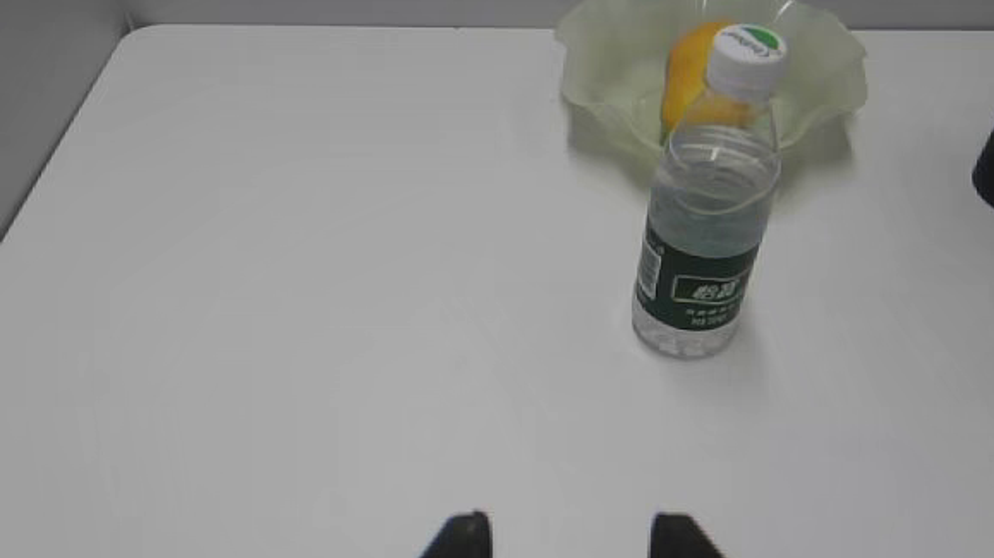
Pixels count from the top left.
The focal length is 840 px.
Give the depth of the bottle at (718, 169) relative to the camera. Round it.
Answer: 37 cm
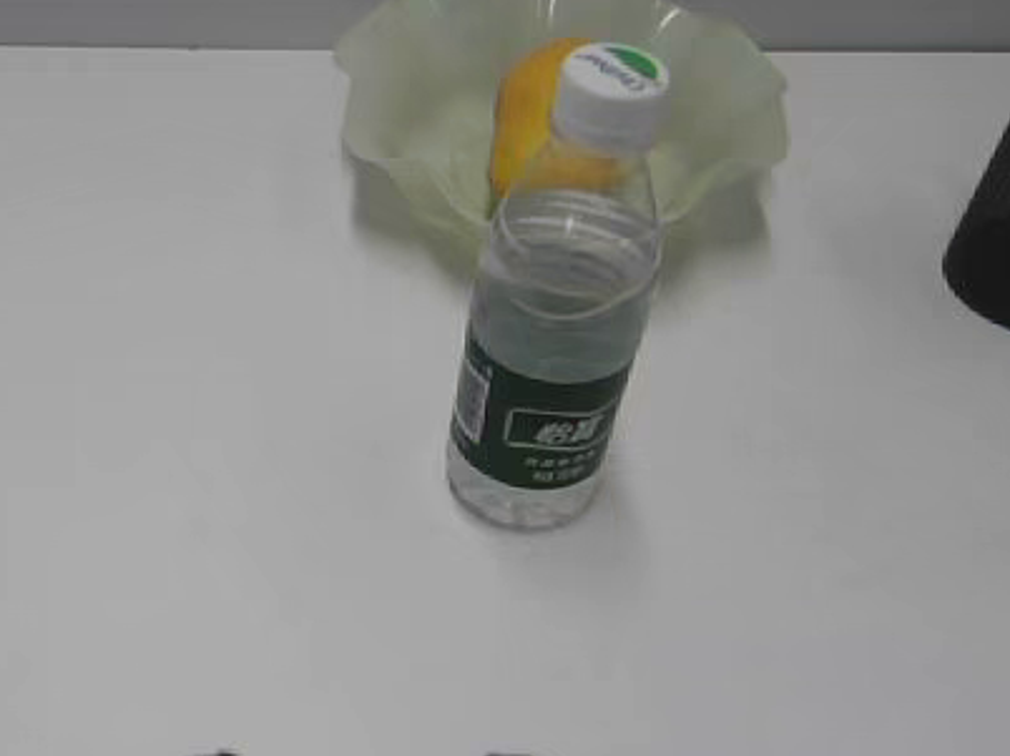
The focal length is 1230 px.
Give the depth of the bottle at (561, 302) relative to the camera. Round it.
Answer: 38 cm
